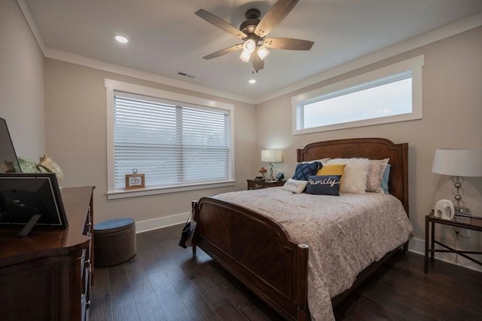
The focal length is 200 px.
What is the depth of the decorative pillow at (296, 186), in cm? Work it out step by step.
Opposite edges: (284, 184), (305, 187)
Real size ≈ 29.8 cm
Size in pixels = √((305 − 284)² + (187 − 184)²) = 21 px
Depth = focal length × real size / size in pixels = 200 × 29.8 / 21 = 283.8 cm
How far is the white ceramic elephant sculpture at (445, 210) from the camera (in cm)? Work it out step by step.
Opposite edges: (434, 209), (454, 209)
Real size ≈ 21.3 cm
Size in pixels = 454 − 434 = 20 px
Depth = focal length × real size / size in pixels = 200 × 21.3 / 20 = 213.0 cm
